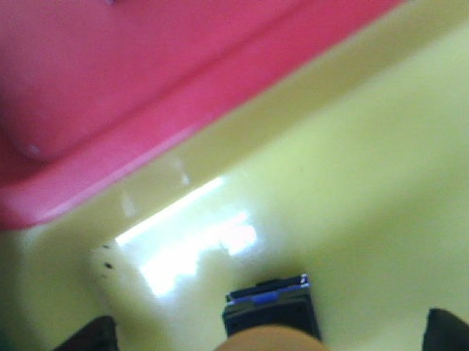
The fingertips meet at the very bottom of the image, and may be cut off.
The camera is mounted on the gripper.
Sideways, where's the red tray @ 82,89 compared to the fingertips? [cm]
left: 7.4
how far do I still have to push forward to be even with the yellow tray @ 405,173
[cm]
7.6
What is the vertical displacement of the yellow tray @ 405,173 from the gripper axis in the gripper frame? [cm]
up: 2.5
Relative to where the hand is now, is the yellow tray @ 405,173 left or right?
right
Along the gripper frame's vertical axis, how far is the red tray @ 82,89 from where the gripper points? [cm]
up: 5.4
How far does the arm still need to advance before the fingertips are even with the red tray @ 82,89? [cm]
8.9
